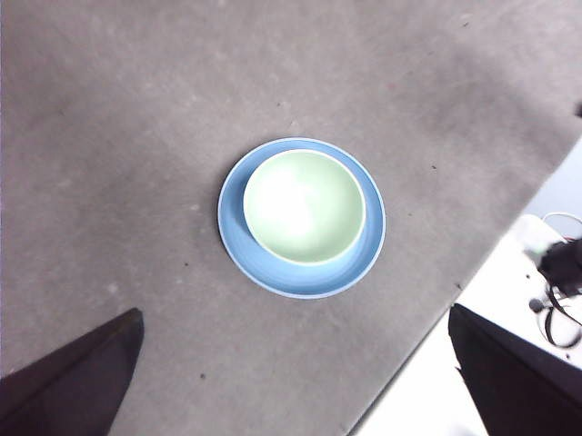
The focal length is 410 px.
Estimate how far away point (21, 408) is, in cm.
7.5
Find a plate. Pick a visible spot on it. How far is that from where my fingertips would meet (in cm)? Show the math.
Where the fingertips would meet: pixel (301, 317), depth ≈ 12.3 cm
Plate: pixel (235, 238), depth ≈ 47.9 cm
Ahead = object depth - fingertip depth = 47.9 - 12.3 = 35.6 cm
Right of the fingertips ≈ -7.4 cm
Down from the fingertips ≈ -0.6 cm
Straight-line distance = √(ahead² + right² + down²) = √(35.6² + (-7.4)² + (-0.6)²) = 36.4 cm
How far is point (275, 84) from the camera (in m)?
0.569
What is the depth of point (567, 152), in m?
0.607
